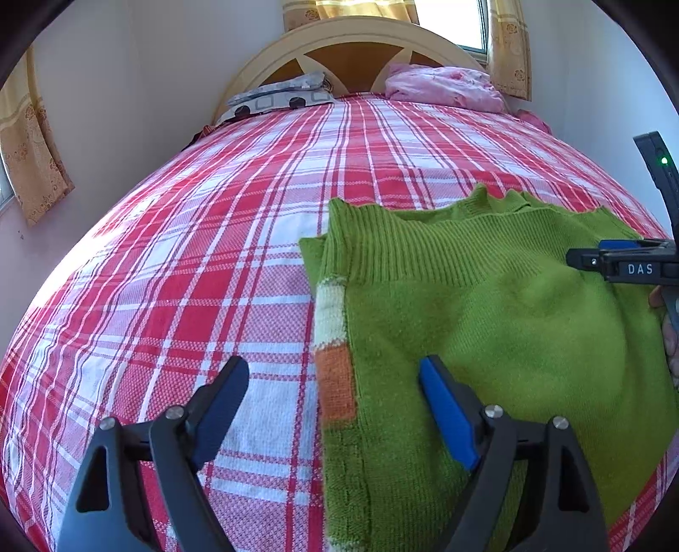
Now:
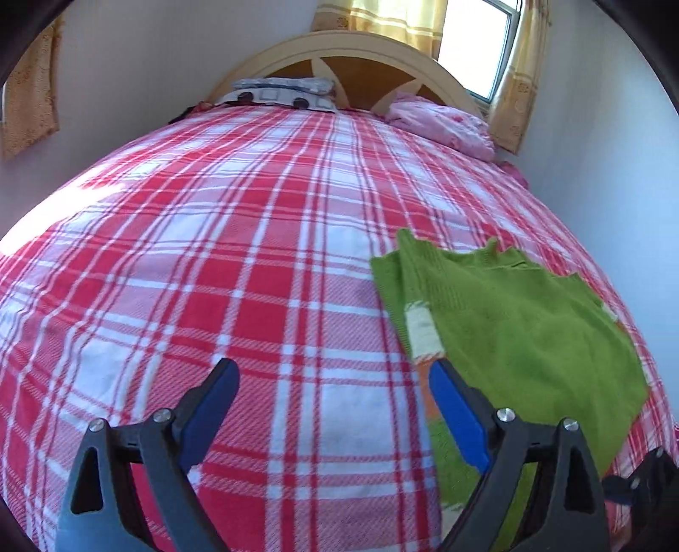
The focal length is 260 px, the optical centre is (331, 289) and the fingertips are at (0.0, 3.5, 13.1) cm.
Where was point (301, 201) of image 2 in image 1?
[259, 200]
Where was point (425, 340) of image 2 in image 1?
[321, 327]
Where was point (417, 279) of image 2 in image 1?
[334, 252]
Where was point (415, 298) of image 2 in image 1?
[325, 276]
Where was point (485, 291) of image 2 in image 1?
[457, 248]
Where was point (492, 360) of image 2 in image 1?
[448, 342]
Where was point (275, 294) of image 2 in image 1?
[212, 297]
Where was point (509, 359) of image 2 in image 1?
[477, 337]
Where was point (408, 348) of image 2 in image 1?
[314, 337]
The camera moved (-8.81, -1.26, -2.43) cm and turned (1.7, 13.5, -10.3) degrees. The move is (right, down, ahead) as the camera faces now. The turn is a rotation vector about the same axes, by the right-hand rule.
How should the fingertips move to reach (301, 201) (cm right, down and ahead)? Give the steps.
Match in image 1: (259, 200)
Lens distortion: small
Corrected for the turn = (259, 200) rotated by (-1.7, -13.5, 10.3) degrees = (207, 183)
Disparity in x = 207 - 301 = -94 px
Pixels from centre = 207 - 331 = -124 px
Depth = (focal length * move right - pixels from centre * move ahead) / disparity = (260 * (-8.81) - (-124) * (-2.43)) / (-94) = (-2290.6 - 301.32) / (-94) = -2591.92 / (-94) = 27.6 cm
Right of the camera ≈ -3.4 cm
Down from the camera ≈ -9.7 cm
Offset = (right, down, depth) - fingertips = (-3.4, -9.7, 27.6) - (0.0, 3.5, 13.1) = (-3.4, -13.2, 14.5) cm
Between the fingers? no
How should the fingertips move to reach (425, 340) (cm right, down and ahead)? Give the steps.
Match in image 1: (321, 327)
Lens distortion: small
Corrected for the turn = (321, 327) rotated by (-1.7, -13.5, 10.3) degrees = (250, 328)
Disparity in x = 250 - 425 = -175 px
Pixels from centre = 250 - 331 = -81 px
Depth = (focal length * move right - pixels from centre * move ahead) / disparity = (260 * (-8.81) - (-81) * (-2.43)) / (-175) = (-2290.6 - 196.83) / (-175) = -2487.43 / (-175) = 14.2 cm
Right of the camera ≈ 5.4 cm
Down from the camera ≈ 3.0 cm
Offset = (right, down, depth) - fingertips = (5.4, 3.0, 14.2) - (0.0, 3.5, 13.1) = (5.4, -0.5, 1.1) cm
Between the fingers? no
